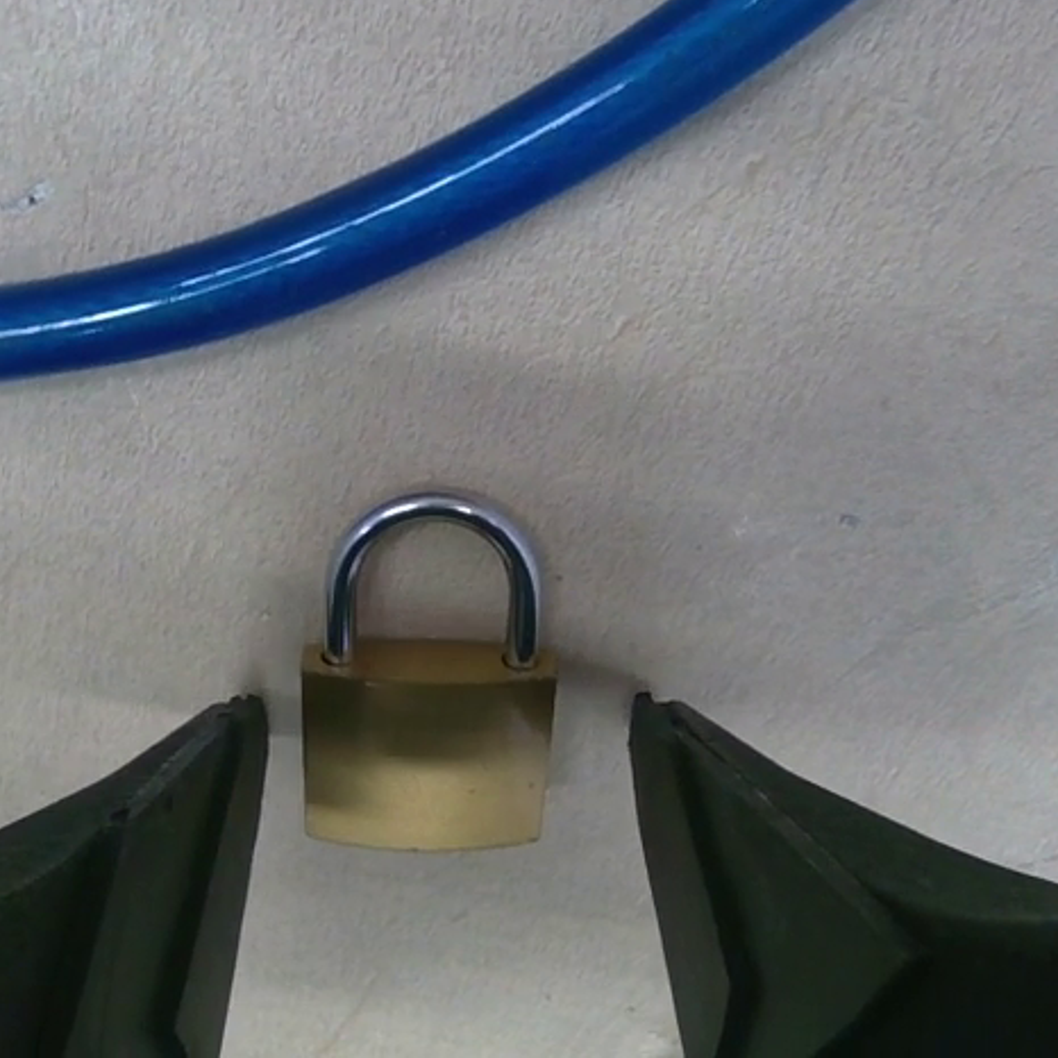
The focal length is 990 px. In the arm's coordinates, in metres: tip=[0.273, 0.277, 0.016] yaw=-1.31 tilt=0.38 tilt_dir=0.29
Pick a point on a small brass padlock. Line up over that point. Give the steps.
Small brass padlock: at (427, 711)
Going straight down, the gripper lands at: (449, 700)
Offset right in the image ≈ -0.004 m
Offset up in the image ≈ 0.002 m
Image right, in the arm's axes = (cos(yaw), sin(yaw)) = (cos(-1.31), sin(-1.31)) = (0.258, -0.966)
Image up, in the arm's axes = (-sin(yaw), cos(yaw)) = (0.966, 0.258)
Move = offset right × image right + offset up × image up = -0.004 × (0.258, -0.966) + 0.002 × (0.966, 0.258) = (0.001, 0.004) m
Target = tip + move = (0.273, 0.277) + (0.001, 0.004) = (0.274, 0.281) m
Distance to move = √(0.001² + 0.004²) = 0.004 m
Lined up before moving (within 0.02 m)? 0.004 < 0.02, so yes
